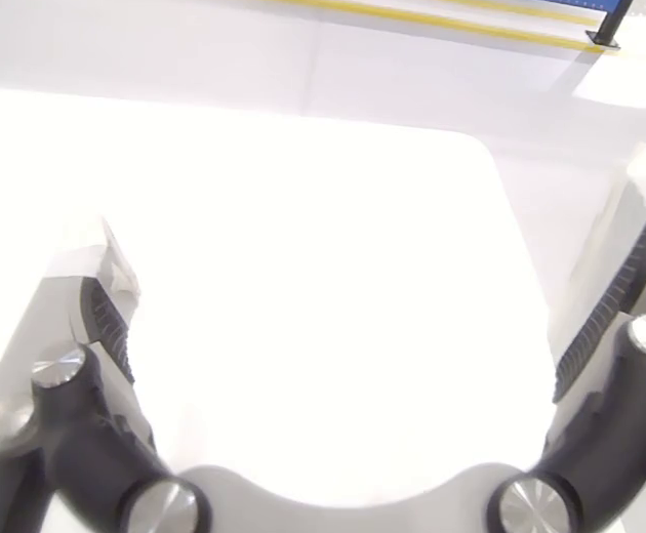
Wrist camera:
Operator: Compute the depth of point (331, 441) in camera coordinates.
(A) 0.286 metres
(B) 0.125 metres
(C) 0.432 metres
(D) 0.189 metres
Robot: A
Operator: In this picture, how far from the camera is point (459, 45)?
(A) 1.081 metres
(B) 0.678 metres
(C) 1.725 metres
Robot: C
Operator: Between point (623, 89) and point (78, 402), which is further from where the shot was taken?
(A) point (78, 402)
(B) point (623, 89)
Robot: B
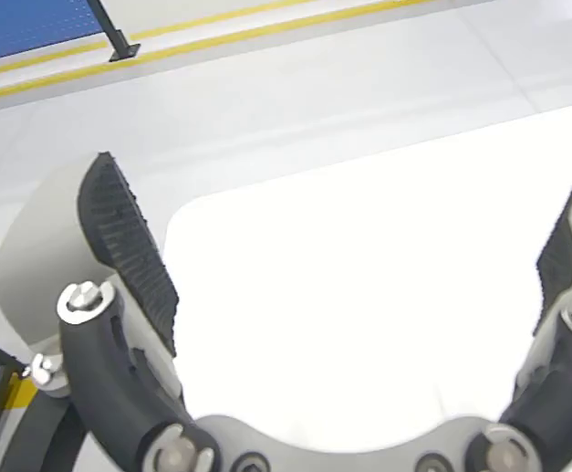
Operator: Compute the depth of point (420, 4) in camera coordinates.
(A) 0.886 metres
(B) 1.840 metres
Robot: B
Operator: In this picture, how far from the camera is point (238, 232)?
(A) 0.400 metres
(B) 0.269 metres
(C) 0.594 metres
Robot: A
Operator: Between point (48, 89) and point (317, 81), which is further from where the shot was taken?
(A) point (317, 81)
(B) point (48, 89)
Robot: B
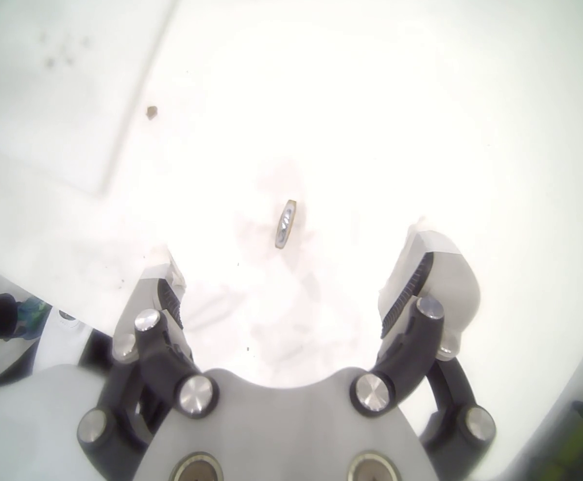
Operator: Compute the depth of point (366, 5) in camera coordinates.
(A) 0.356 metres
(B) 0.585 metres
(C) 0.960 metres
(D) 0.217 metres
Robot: D
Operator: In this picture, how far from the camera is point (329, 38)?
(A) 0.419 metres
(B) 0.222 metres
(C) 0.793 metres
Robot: B
